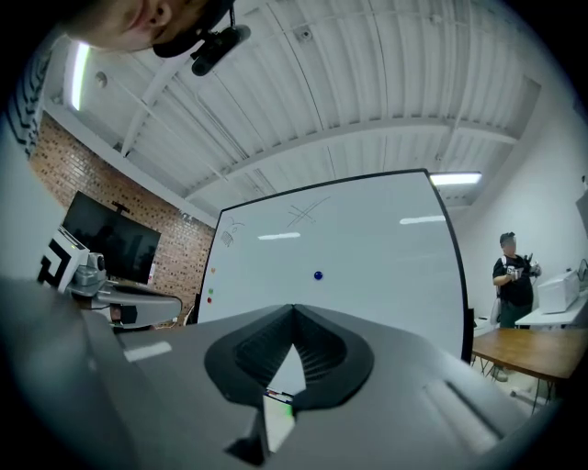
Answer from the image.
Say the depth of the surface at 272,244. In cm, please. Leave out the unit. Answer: 61.1
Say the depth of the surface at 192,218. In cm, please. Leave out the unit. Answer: 234.3
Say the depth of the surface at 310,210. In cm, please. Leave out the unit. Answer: 60.3
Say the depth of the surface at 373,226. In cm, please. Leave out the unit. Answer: 46.8
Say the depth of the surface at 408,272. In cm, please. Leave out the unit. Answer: 36.2
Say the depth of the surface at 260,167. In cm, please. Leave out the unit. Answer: 173.4
